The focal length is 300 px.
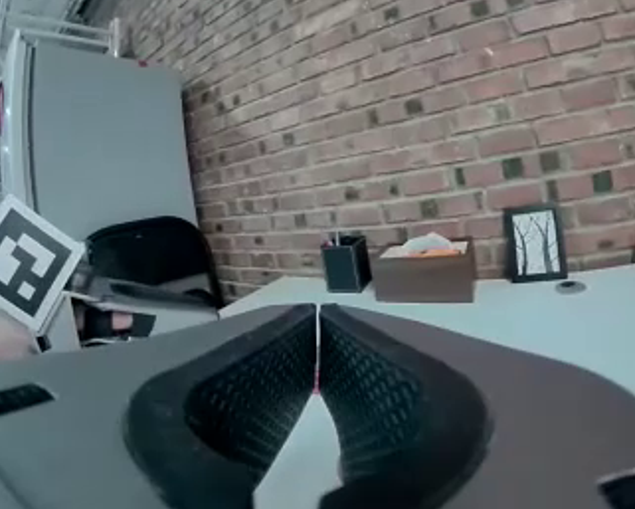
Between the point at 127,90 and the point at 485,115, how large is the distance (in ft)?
3.276

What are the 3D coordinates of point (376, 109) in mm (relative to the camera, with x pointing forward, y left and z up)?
(642, -144, 335)

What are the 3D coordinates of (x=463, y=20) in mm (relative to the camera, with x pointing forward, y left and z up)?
(467, -324, 476)

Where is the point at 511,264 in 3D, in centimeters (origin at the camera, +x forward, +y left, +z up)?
(57.0, -39.4, -4.0)

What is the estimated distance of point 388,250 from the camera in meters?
0.692

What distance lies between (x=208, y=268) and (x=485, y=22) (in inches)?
40.38

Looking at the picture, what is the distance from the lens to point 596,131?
1.389ft

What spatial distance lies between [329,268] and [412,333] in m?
0.642

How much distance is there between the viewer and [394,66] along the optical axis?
1.908ft

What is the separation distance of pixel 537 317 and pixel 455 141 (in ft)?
1.246

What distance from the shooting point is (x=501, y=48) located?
1.491 feet

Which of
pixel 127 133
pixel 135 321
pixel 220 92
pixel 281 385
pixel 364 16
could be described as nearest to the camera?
pixel 281 385

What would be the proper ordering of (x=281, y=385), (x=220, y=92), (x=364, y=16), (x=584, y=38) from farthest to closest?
1. (x=220, y=92)
2. (x=364, y=16)
3. (x=584, y=38)
4. (x=281, y=385)

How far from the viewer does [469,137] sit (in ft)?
1.834

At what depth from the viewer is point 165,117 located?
2.822 feet

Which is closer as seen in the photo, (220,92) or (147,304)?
(147,304)

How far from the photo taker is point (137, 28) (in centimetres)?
108.8

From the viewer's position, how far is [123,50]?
1.182m

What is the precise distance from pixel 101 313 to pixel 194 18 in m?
1.183

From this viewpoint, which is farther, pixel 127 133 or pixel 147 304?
pixel 127 133

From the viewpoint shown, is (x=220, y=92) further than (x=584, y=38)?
Yes

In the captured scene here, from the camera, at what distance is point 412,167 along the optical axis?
2.120 feet

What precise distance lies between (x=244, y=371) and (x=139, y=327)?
0.594ft
